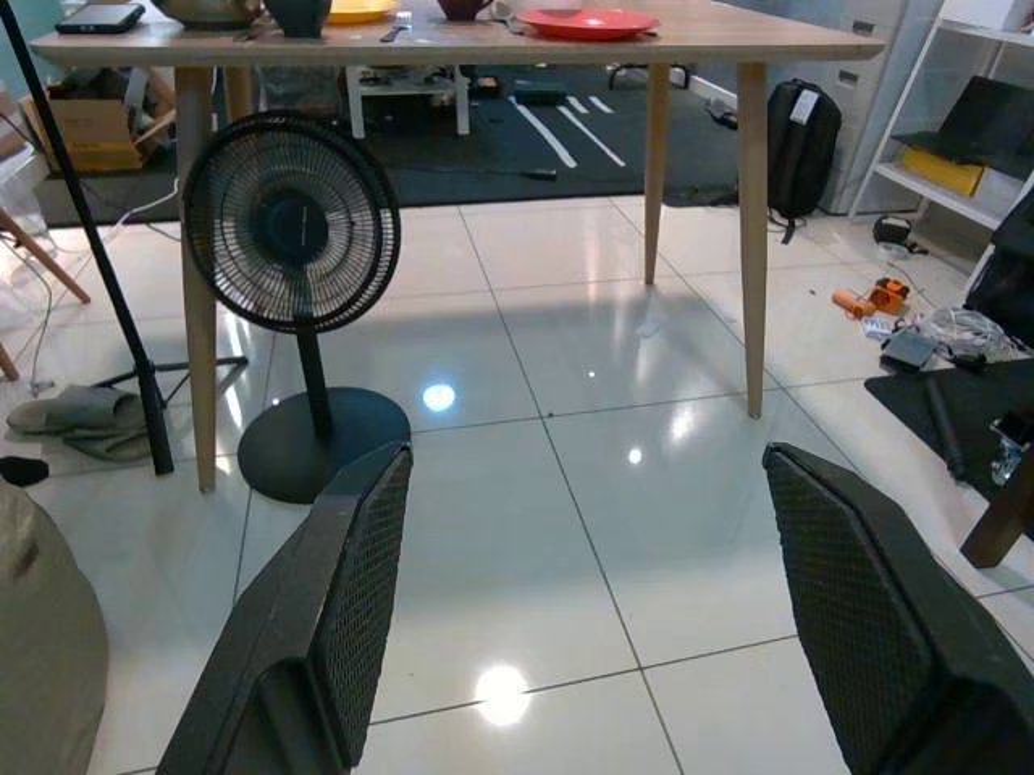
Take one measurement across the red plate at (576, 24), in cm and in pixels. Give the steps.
Physical span ≈ 18.0 cm
Edge pixels: (525, 24), (658, 24)
Span in pixels = 658 − 525 = 133 px
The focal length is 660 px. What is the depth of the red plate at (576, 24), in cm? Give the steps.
Depth = focal length × physical span ÷ span in pixels = 660 × 18.0 ÷ 133 = 89.3 cm
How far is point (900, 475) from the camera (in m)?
1.176
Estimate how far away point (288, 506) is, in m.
1.077
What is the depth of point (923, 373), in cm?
143.7
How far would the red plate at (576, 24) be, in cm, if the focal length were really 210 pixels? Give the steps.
Depth = focal length × physical span ÷ span in pixels = 210 × 18.0 ÷ 133 = 28.4 cm
